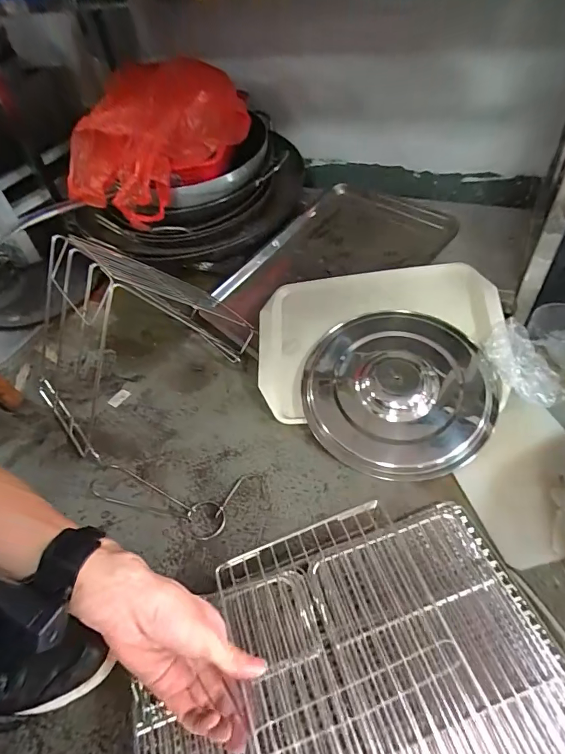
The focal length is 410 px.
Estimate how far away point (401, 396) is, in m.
0.651
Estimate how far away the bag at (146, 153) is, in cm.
80.4
